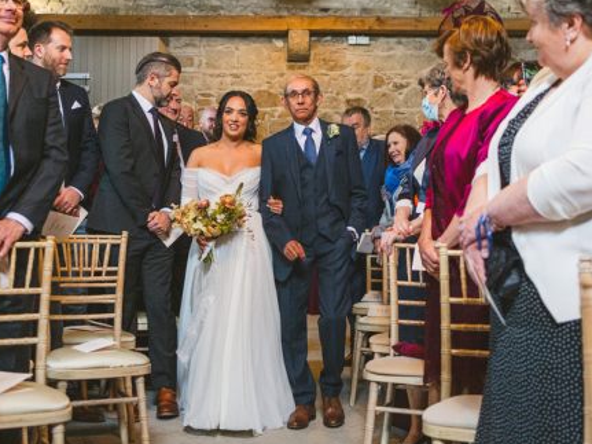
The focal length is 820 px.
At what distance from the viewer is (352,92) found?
9.35 meters

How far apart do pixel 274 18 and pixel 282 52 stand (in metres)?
0.42

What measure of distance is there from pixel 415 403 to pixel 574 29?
2298mm

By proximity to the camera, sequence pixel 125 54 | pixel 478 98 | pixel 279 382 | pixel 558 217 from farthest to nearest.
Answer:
pixel 125 54, pixel 279 382, pixel 478 98, pixel 558 217

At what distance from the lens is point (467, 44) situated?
10.1 ft

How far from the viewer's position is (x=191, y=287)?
189 inches

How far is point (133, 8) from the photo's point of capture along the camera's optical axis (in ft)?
30.5

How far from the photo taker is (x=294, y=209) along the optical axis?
4.68 meters

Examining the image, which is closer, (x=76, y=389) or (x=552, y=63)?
(x=552, y=63)

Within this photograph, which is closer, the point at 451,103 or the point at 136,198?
the point at 451,103

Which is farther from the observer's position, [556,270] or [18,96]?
[18,96]

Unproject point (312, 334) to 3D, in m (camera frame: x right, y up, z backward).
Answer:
(0.15, -1.03, -7.52)

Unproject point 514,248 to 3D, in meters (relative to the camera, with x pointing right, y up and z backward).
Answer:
(0.55, -0.06, -2.09)

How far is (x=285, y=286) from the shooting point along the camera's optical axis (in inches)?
185

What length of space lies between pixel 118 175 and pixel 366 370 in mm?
1963

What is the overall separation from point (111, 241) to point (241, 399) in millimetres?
1120

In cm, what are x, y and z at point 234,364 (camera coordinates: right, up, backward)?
(-33, -77, -443)

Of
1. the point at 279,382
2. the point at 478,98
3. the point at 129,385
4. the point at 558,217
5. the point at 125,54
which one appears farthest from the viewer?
the point at 125,54

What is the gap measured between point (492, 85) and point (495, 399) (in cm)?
141

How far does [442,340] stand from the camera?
9.39 feet

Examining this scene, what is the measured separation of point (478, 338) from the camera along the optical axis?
305 centimetres

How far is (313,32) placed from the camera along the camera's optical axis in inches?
361

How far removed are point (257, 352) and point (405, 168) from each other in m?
1.69
